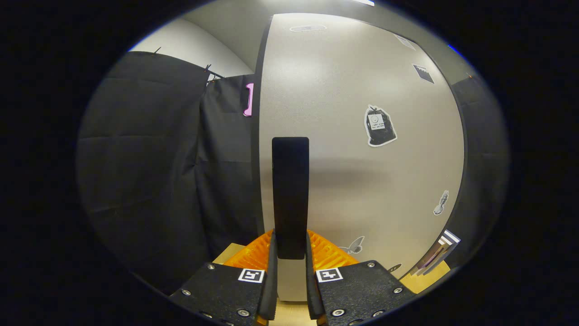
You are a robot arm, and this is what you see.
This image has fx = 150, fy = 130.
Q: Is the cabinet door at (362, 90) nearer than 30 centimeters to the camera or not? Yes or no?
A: yes
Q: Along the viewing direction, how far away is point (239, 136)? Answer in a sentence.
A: Judging by eye, point (239, 136) is 90.9 centimeters from the camera.
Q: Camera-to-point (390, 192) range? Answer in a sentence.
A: Point (390, 192) is at a depth of 15.1 centimeters.
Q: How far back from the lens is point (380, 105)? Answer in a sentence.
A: The z-distance from the camera to point (380, 105) is 13.8 centimeters.
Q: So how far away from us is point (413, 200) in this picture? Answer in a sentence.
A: From where the picture was taken, point (413, 200) is about 14.8 centimeters away.
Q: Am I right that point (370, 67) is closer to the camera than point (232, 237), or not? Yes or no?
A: yes
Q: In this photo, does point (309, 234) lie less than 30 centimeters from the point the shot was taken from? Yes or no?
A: yes
